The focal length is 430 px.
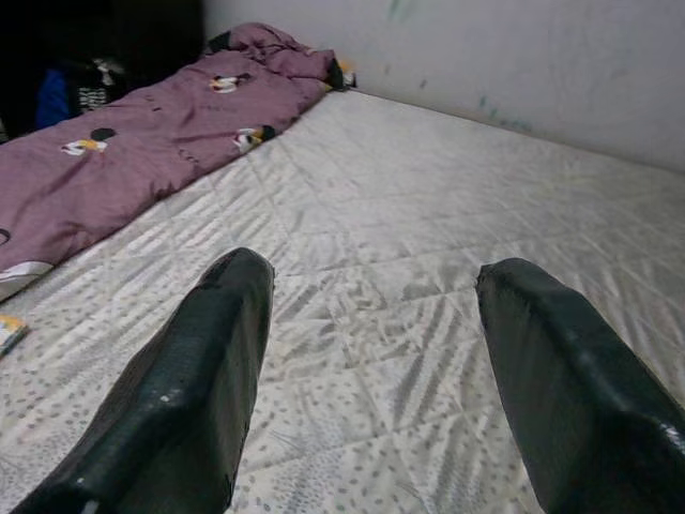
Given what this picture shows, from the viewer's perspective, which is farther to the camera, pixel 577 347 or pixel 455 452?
pixel 455 452

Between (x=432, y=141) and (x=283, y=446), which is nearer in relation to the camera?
(x=283, y=446)

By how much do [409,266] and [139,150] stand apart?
0.59 meters

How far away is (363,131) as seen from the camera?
1123mm

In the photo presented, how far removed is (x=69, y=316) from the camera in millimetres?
574

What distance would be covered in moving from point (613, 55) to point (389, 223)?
0.76m

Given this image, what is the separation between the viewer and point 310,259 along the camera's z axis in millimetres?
706

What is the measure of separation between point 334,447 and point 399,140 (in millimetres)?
814

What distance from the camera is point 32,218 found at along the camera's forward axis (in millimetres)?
683

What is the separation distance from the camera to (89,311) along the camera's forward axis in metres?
0.58

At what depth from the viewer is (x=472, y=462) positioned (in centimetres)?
47.0

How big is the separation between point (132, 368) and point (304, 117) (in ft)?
3.80

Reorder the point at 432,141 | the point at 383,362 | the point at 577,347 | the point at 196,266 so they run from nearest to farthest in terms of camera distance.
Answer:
the point at 577,347
the point at 383,362
the point at 196,266
the point at 432,141

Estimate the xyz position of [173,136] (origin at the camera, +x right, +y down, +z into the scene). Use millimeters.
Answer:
(-359, -256, 939)

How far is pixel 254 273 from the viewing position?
8.6 cm

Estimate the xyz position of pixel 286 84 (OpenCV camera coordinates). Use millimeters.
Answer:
(-154, -483, 1230)

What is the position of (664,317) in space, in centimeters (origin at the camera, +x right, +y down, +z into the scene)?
(50.7, 9.7, 68.2)

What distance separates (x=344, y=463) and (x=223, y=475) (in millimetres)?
426

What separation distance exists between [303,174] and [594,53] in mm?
798

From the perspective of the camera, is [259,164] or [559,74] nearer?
[259,164]

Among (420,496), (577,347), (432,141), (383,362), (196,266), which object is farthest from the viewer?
(432,141)

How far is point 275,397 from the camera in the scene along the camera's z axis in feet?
1.66

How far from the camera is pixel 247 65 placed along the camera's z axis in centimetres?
128.1
